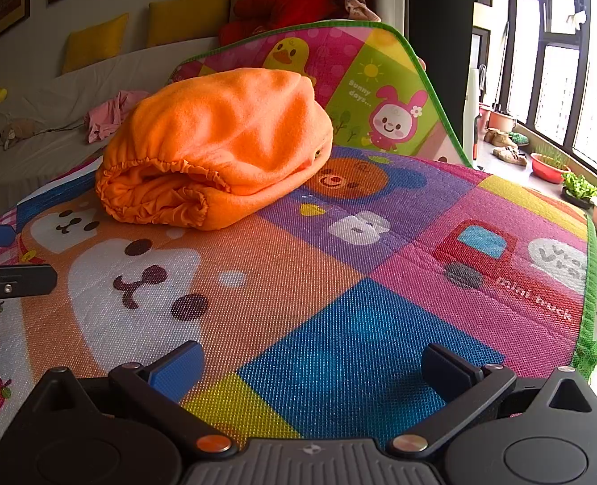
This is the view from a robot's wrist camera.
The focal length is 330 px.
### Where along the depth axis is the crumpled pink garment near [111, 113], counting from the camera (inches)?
36.9 inches

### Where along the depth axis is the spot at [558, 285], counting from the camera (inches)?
7.4 inches

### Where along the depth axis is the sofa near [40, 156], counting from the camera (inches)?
34.0 inches

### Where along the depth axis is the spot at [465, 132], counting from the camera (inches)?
52.0 inches

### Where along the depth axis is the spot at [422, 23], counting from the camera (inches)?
34.0 inches

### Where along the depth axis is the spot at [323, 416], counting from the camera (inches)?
5.0 inches

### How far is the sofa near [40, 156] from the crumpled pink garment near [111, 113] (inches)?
11.8 inches

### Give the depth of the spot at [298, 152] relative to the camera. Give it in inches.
10.6 inches

